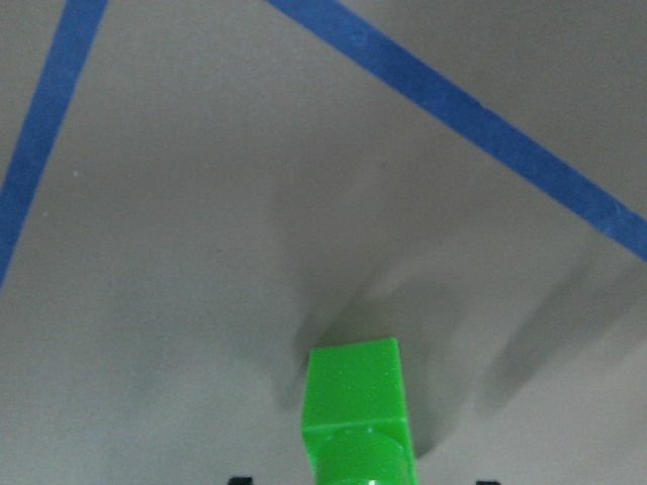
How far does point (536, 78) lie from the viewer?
0.127 meters

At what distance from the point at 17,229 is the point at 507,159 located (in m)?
0.157

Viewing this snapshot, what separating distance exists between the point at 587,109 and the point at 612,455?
0.450 feet

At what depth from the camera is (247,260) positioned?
15.4 cm

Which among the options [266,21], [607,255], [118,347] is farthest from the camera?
[118,347]

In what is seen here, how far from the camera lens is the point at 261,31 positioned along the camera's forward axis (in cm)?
12.5

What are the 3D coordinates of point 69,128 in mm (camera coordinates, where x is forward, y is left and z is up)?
(139, 76, 34)

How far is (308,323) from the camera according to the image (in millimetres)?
163

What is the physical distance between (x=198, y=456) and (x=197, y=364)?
48 mm

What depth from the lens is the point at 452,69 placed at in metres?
0.127

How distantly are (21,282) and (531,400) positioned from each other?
188mm

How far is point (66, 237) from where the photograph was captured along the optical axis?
15.4 cm

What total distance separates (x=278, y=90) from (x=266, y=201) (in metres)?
0.034

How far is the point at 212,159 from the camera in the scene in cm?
14.1

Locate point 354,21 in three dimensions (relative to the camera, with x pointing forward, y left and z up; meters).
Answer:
(0.123, -0.008, 0.058)

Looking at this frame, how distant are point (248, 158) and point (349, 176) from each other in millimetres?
31

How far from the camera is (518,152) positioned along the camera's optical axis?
135 mm

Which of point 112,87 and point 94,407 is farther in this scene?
point 94,407

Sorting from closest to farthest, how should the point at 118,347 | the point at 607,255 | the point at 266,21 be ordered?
the point at 266,21 < the point at 607,255 < the point at 118,347

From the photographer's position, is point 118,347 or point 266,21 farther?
point 118,347

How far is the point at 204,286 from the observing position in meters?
0.160

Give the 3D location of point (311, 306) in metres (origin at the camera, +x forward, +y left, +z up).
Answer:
(0.160, 0.004, -0.023)

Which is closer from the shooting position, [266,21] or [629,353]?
[266,21]
